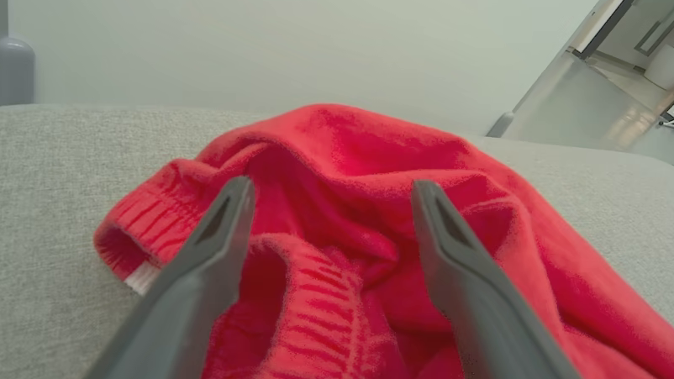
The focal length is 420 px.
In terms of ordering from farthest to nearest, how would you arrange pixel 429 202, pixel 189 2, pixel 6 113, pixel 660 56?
pixel 660 56 > pixel 189 2 > pixel 6 113 > pixel 429 202

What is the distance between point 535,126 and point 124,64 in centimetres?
184.6

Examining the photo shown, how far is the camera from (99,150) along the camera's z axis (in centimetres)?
21.9

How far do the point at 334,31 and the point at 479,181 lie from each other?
0.521 meters

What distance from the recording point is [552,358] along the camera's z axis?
65 mm

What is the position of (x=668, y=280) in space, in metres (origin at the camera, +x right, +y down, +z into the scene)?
(0.283, 0.077, 0.366)

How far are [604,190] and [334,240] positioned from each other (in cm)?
45.6

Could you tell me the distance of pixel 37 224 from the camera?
0.173m

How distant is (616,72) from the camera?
12.608ft

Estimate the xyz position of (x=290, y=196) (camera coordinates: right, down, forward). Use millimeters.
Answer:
(-15, 2, 129)

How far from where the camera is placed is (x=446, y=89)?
80.3cm

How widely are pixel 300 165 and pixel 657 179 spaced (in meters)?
0.674

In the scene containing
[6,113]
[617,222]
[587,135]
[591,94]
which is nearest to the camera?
[6,113]

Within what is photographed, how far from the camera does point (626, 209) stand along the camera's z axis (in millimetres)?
451

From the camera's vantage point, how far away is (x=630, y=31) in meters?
3.890

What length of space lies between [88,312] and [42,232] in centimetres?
4.6

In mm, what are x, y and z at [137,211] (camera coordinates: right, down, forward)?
(-64, 7, 129)

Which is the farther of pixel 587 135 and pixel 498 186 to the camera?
pixel 587 135

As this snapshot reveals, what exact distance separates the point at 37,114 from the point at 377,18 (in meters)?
0.496

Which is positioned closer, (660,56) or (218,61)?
(218,61)

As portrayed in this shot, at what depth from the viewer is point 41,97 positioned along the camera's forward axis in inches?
18.84

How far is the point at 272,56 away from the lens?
578 millimetres

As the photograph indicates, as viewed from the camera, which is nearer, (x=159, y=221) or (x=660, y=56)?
(x=159, y=221)
